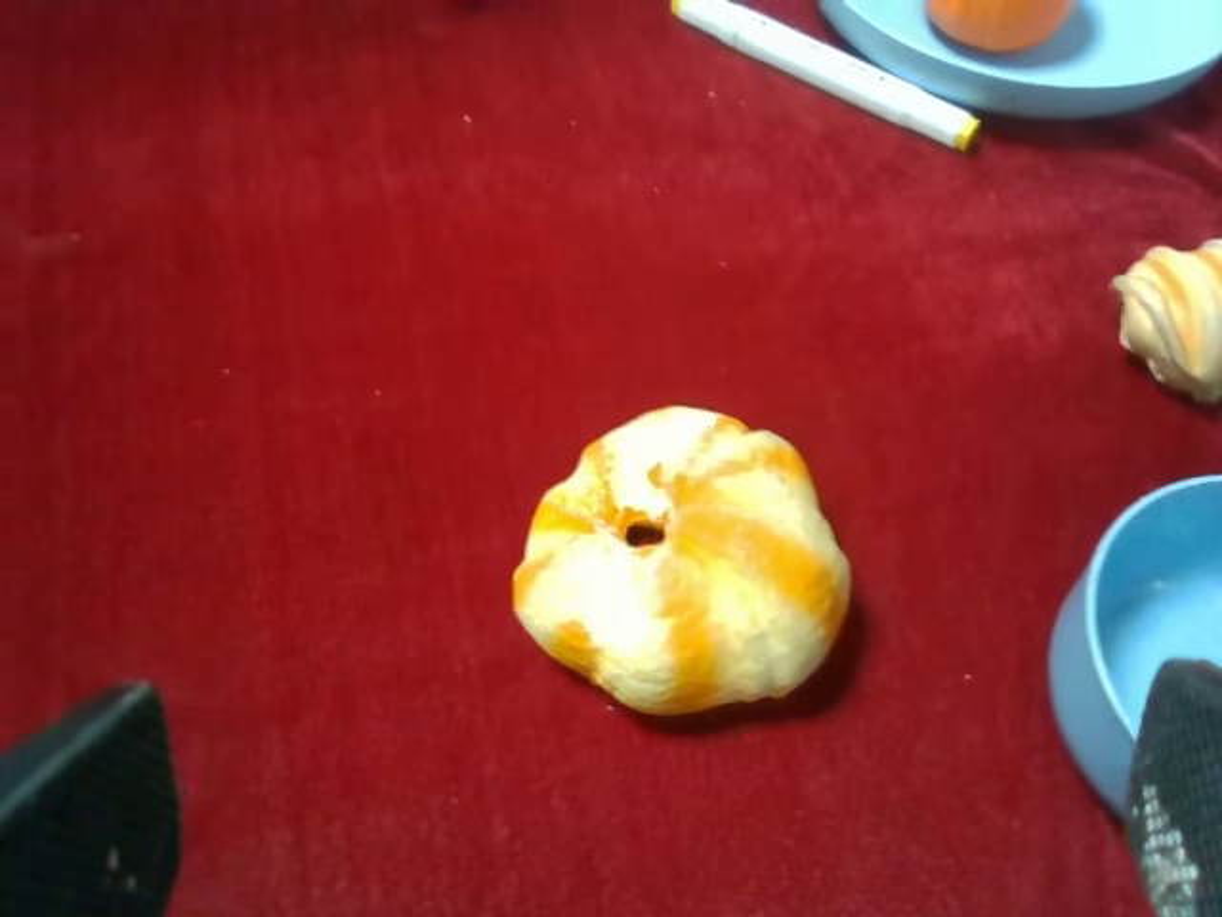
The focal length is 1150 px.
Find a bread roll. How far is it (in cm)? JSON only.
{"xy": [682, 585], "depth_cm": 34.5}
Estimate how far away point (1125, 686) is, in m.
0.37
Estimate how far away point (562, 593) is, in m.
0.36
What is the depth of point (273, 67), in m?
0.52
